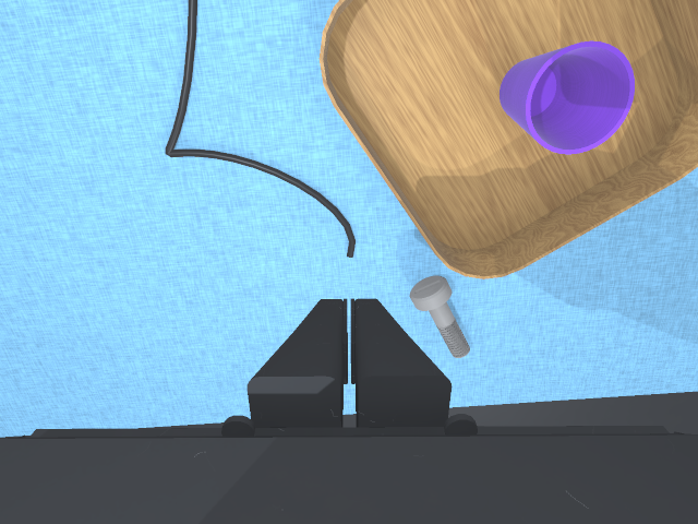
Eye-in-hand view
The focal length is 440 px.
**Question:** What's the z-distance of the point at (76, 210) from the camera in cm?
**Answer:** Roughly 40.1 cm.

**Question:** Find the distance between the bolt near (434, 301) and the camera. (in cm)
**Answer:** Approximately 39.8 cm.

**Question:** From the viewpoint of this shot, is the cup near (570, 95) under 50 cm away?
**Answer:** Yes.

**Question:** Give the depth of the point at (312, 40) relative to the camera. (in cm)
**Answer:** About 34.1 cm from the camera.

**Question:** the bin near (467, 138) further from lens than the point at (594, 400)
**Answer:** No.

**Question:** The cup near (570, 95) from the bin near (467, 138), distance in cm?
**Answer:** 8.1 cm or so.

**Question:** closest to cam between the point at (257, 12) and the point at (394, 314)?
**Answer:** It looks like the point at (257, 12) is nearer.

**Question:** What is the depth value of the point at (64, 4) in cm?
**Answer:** That's 33.2 cm.

